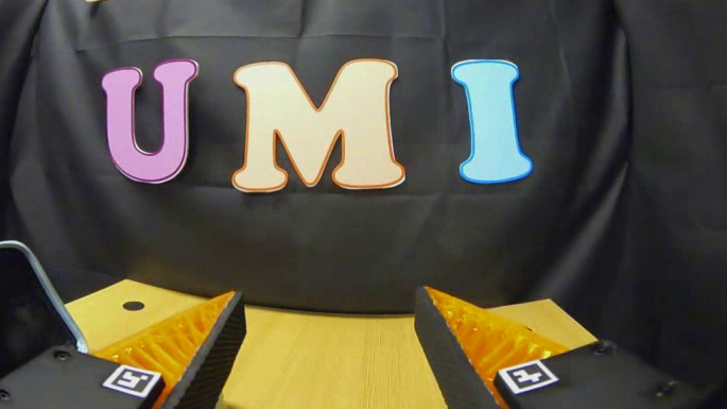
Depth estimate for the point at (400, 188), please. Report lengths in mm. Leave out the unit.
704

If you stretched a string from the point at (254, 354) straight to the point at (178, 256), how long would it be (mm)? Leave out the unit.
329

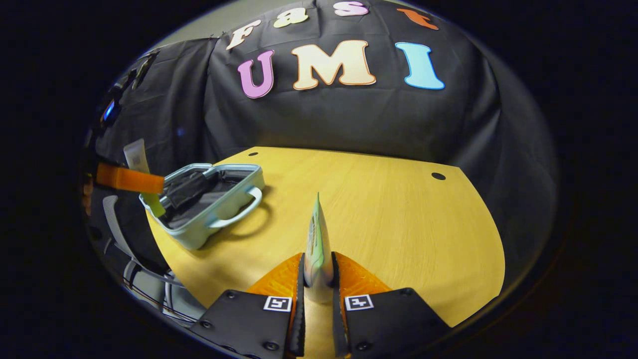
Depth estimate for the point at (307, 81), please. Report lengths in mm. Leave out the unit.
588

If you stretched a string from the point at (236, 173) straight to the point at (193, 228), how long would it be (mm)? Leave out the unit.
274

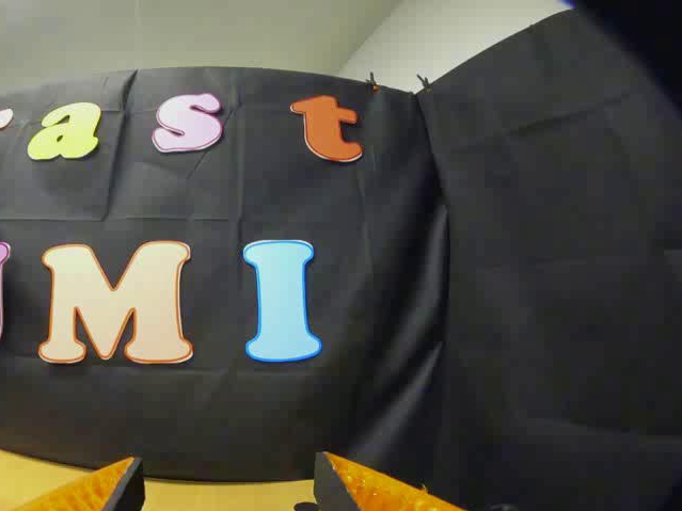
Depth estimate for the point at (143, 192), please. Report lengths in mm. Leave out the unit.
719

If you stretched a string from the point at (111, 450) straight to the point at (44, 109), how long would it be (mm)? Leave out the unit.
1153

